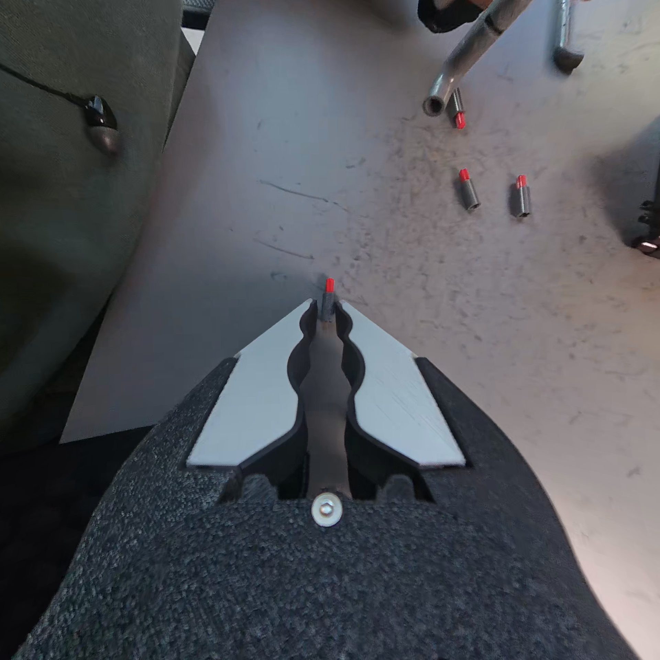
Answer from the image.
What's the camera depth reading for the red pin @ (328, 298)?
152 millimeters

Camera-to-grey tube @ (464, 61) range?
87 millimeters

dist the point at (547, 255) to the grey table @ (285, 143)?
171 millimeters

What's the depth of the grey table @ (285, 143) in this frame?
172 millimeters

I want to know how far the point at (121, 138) is from the camera.
139 millimeters

